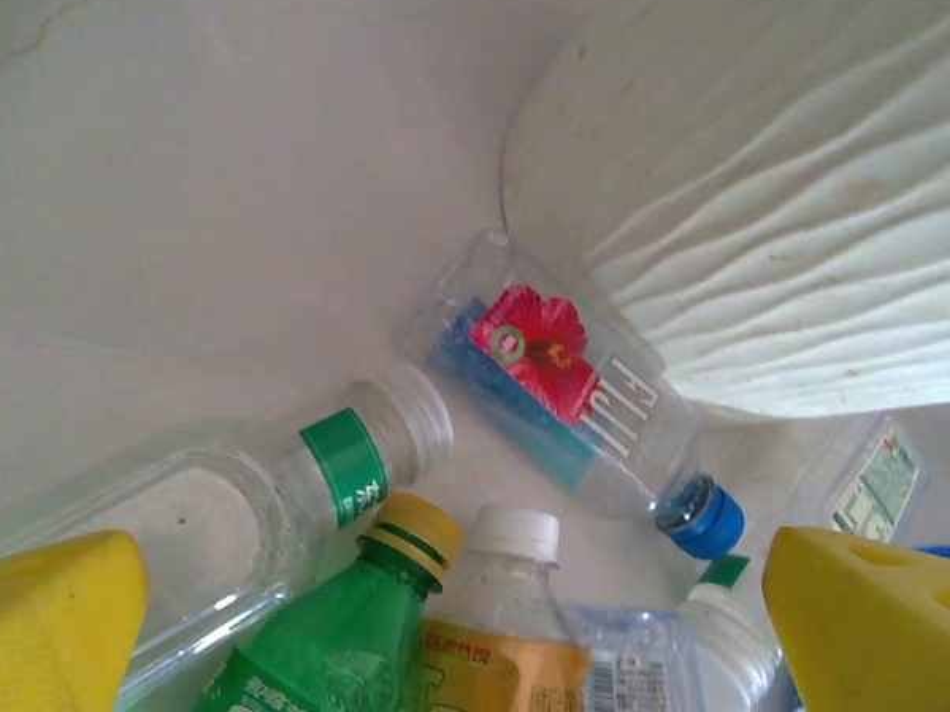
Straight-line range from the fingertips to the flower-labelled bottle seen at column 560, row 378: 14 centimetres.
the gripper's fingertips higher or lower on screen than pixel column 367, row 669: Higher.
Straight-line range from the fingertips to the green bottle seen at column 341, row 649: 10 centimetres.
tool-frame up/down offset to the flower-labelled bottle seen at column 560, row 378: 4 centimetres down.
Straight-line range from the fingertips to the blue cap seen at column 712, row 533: 19 centimetres.
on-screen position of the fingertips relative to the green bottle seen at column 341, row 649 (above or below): Above.
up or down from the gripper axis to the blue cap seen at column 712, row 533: Down.
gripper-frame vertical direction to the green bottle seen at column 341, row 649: Down.
